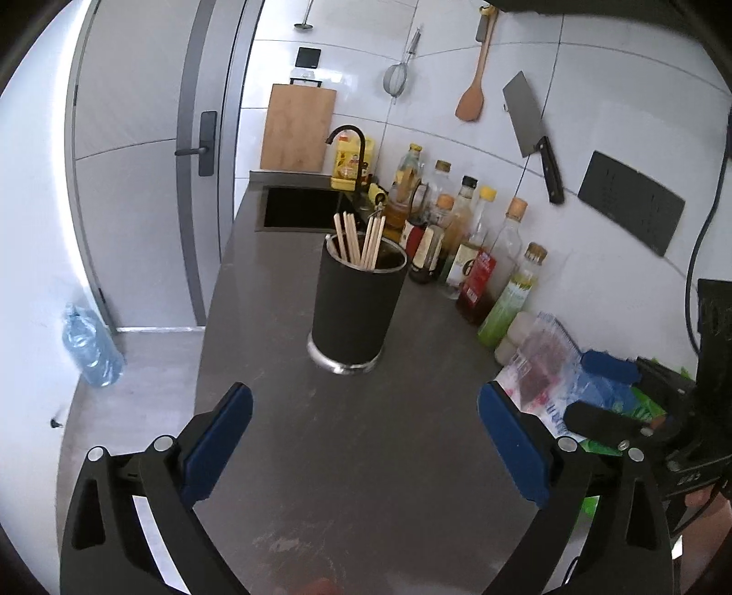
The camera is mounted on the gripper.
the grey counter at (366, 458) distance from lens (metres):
0.292
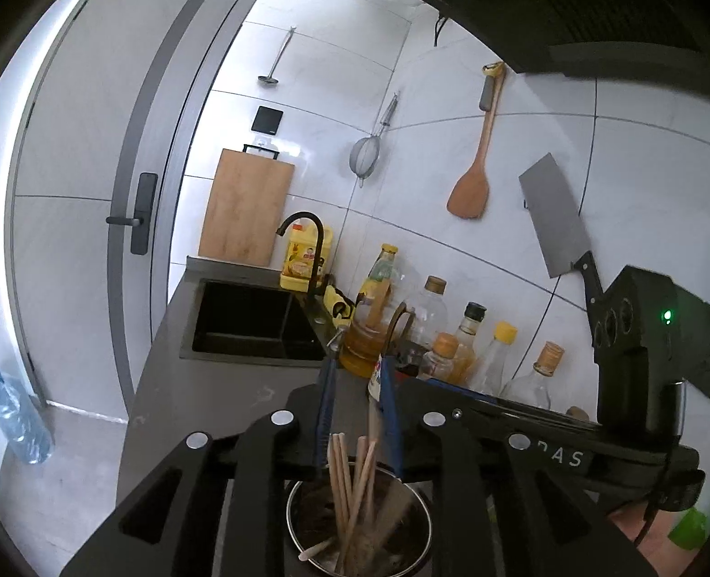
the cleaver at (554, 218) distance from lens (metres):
0.324
